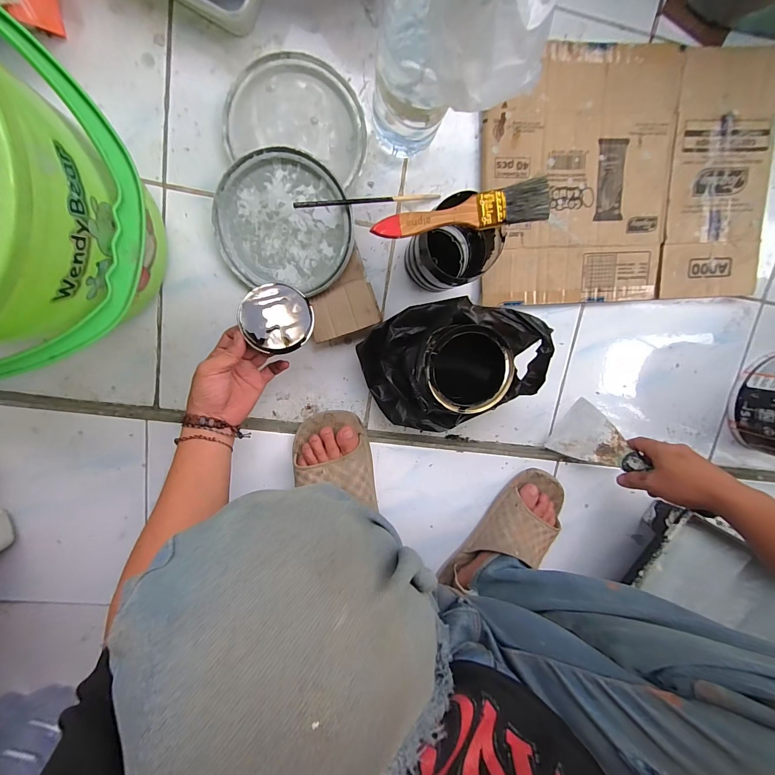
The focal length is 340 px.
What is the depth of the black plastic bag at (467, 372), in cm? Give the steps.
Edges: (355, 351), (554, 351)
Physical size parallel to the image plane ≈ 26.1 cm
Size in the image = 554 − 355 = 199 px
Depth = focal length × physical size ÷ size in the image = 340 × 26.1 ÷ 199 = 44.6 cm
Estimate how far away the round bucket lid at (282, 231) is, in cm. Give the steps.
Edges: (305, 153), (305, 296)
Physical size parallel to the image plane ≈ 18.6 cm
Size in the image = 296 − 153 = 143 px
Depth = focal length × physical size ÷ size in the image = 340 × 18.6 ÷ 143 = 44.2 cm
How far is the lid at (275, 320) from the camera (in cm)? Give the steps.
Edges: (236, 319), (314, 319)
Physical size parallel to the image plane ≈ 9.2 cm
Size in the image = 314 − 236 = 78 px
Depth = focal length × physical size ÷ size in the image = 340 × 9.2 ÷ 78 = 40.1 cm
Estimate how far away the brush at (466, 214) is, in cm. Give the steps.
Edges: (369, 230), (550, 204)
Physical size parallel to the image plane ≈ 17.3 cm
Size in the image = √((550 − 369)² + (230 − 204)²) = 183 px
Depth = focal length × physical size ÷ size in the image = 340 × 17.3 ÷ 183 = 32.1 cm
